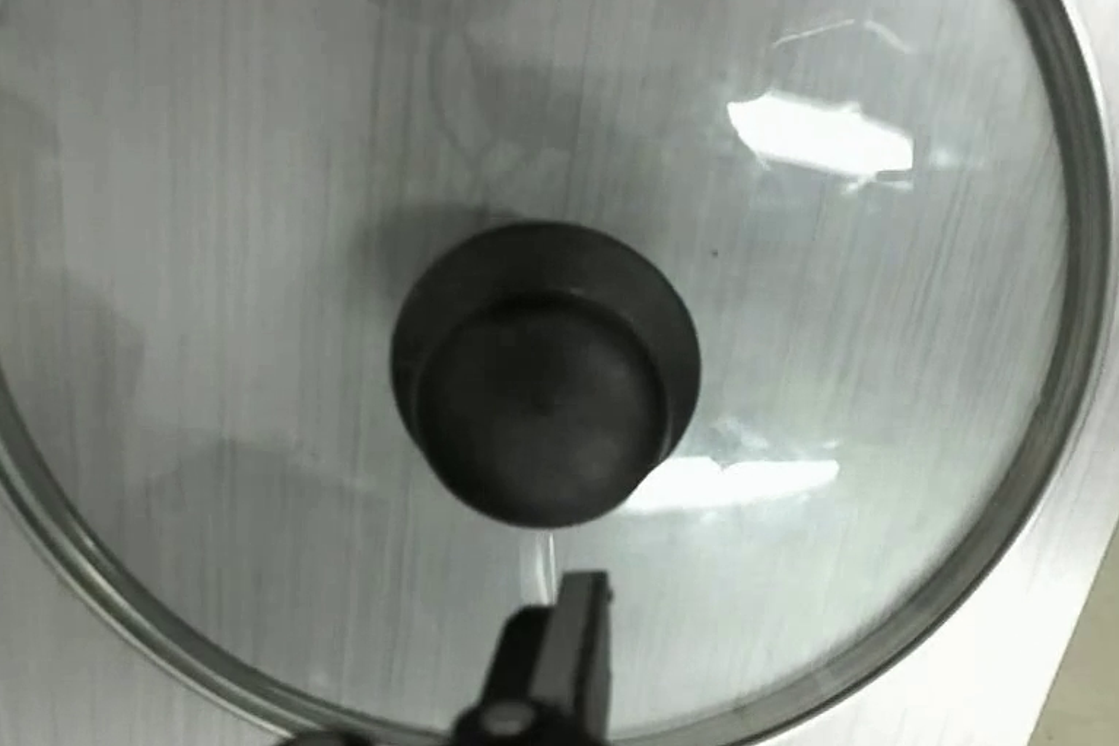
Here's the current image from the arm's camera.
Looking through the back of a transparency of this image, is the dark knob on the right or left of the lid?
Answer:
Left.
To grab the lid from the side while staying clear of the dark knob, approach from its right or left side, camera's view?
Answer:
Left.
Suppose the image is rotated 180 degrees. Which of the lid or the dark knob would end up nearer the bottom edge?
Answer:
The lid.
